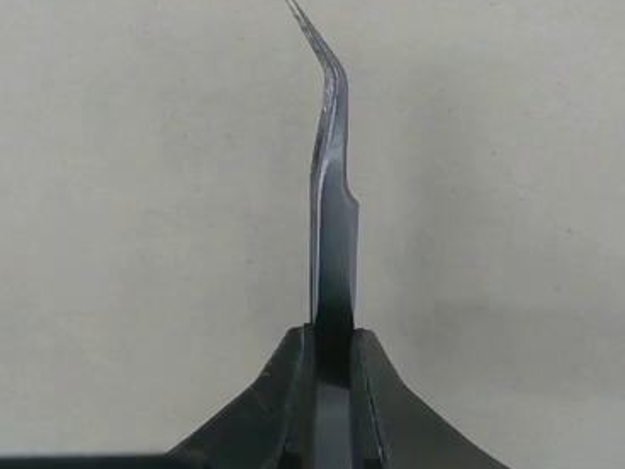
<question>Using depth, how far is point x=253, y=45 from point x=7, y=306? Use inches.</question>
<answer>4.2</answer>
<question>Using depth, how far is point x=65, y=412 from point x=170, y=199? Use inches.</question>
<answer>2.9</answer>
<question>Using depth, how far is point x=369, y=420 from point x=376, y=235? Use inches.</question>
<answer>3.8</answer>
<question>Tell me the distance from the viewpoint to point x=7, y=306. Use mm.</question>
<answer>201</answer>
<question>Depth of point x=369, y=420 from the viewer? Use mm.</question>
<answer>91</answer>
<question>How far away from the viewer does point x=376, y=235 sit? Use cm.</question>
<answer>18.4</answer>
